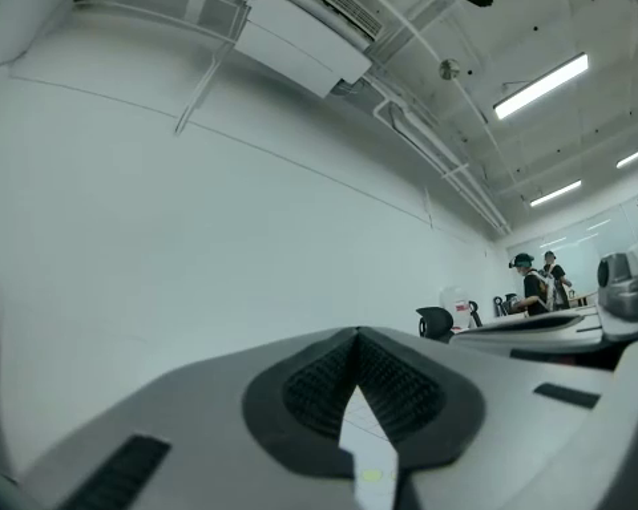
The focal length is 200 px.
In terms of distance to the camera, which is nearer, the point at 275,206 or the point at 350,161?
the point at 275,206

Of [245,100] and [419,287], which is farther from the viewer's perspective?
[419,287]

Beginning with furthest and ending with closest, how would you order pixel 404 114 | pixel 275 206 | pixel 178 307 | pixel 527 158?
1. pixel 527 158
2. pixel 404 114
3. pixel 275 206
4. pixel 178 307

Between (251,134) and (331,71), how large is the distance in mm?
809

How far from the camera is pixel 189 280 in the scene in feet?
2.788

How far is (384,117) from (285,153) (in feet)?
3.290

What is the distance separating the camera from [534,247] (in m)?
2.753

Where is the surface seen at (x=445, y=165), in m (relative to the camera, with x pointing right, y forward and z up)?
(1.461, 1.894, 1.034)

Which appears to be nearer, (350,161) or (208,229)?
(208,229)

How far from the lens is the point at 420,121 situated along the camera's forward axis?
4.671 feet

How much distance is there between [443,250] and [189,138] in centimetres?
248.6

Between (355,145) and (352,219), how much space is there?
827 mm

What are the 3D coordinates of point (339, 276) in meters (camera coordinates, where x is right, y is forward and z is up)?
(0.127, 1.256, -0.139)

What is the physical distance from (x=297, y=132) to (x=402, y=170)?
129.5cm

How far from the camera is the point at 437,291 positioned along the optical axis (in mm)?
1760

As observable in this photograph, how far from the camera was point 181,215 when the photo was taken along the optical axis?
0.884m

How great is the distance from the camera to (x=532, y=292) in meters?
1.233

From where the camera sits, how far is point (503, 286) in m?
3.072

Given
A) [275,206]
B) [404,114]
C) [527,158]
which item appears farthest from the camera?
[527,158]

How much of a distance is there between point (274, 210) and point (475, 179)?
2.520 m

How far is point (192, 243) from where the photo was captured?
889mm

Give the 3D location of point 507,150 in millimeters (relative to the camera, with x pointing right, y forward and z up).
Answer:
(3182, 2242, 1741)

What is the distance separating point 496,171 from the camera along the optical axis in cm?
277.7
